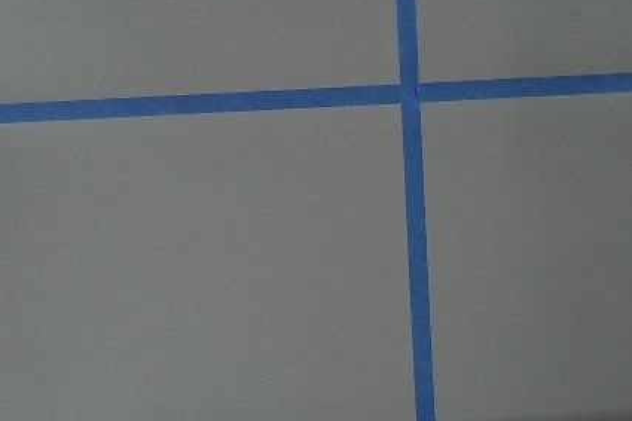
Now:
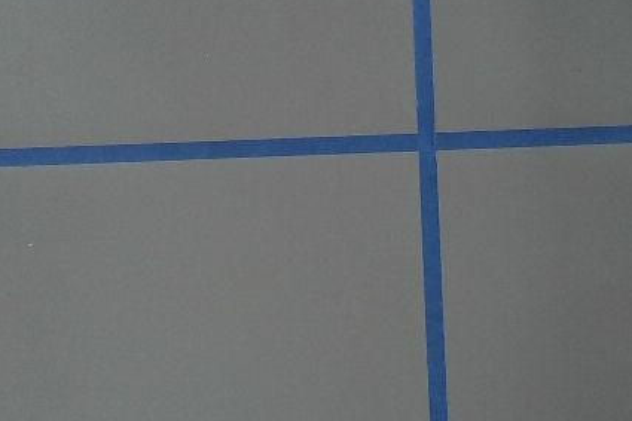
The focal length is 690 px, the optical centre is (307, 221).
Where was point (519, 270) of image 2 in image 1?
[509, 229]
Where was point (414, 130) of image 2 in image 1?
[396, 80]
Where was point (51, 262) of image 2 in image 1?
[9, 228]
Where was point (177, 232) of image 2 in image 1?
[144, 194]
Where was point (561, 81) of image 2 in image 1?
[553, 26]
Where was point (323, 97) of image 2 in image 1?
[298, 46]
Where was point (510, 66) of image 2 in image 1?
[499, 10]
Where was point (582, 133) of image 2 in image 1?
[575, 82]
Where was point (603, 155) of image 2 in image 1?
[597, 105]
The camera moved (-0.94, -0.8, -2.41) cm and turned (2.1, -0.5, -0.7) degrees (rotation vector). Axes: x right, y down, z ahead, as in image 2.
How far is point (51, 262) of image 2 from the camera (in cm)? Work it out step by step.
In image 1: (9, 228)
Lens distortion: small
With the camera's turn undone = (9, 228) rotated by (-2.1, 0.5, 0.7) degrees = (16, 250)
Parallax in x = 16 - 51 = -35 px
Pixels from centre = 16 - 307 = -291 px
Depth = (focal length * move right - pixels from centre * move ahead) / parallax = (690 * (-0.94) - (-291) * (-2.41)) / (-35) = (-648.6 - 701.31) / (-35) = -1349.91 / (-35) = 38.6 cm
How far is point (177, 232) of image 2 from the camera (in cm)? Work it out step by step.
In image 1: (144, 194)
Lens distortion: small
With the camera's turn undone = (144, 194) rotated by (-2.1, 0.5, 0.7) degrees = (151, 217)
Parallax in x = 151 - 177 = -26 px
Pixels from centre = 151 - 307 = -156 px
Depth = (focal length * move right - pixels from centre * move ahead) / parallax = (690 * (-0.94) - (-156) * (-2.41)) / (-26) = (-648.6 - 375.96) / (-26) = -1024.56 / (-26) = 39.4 cm
